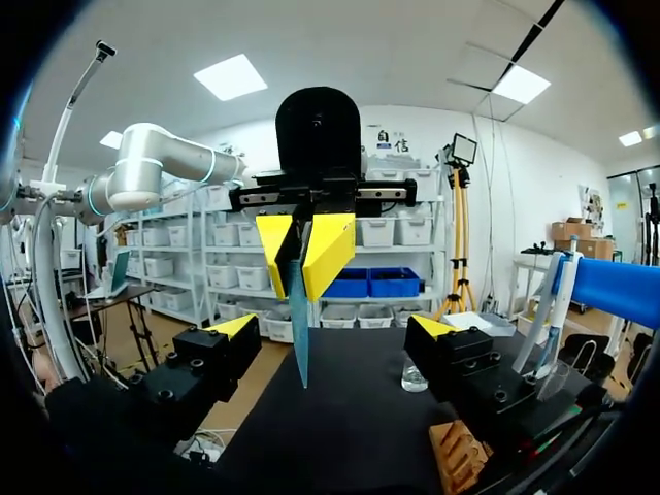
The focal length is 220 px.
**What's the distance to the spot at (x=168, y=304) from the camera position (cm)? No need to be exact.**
215

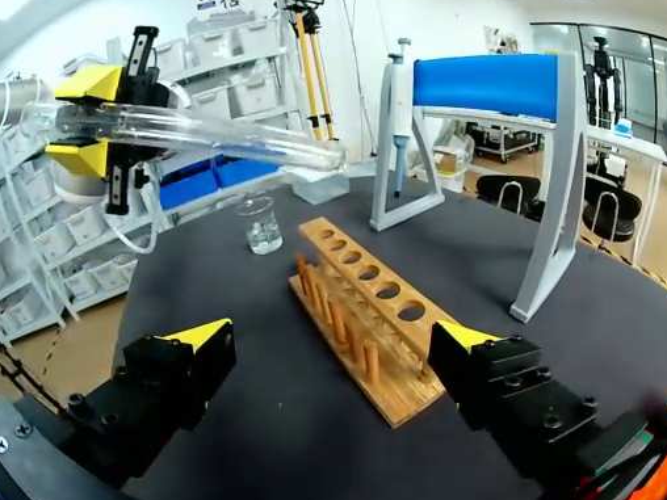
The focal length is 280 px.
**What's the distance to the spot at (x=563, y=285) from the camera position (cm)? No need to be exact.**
26

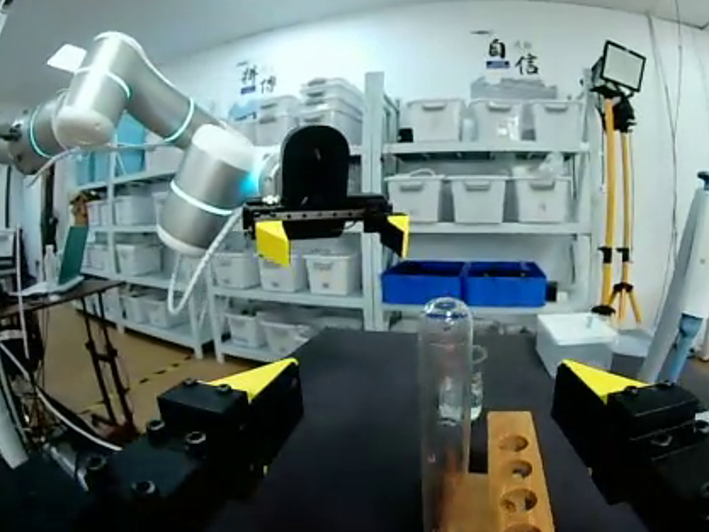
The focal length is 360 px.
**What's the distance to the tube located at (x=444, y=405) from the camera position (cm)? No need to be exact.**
12

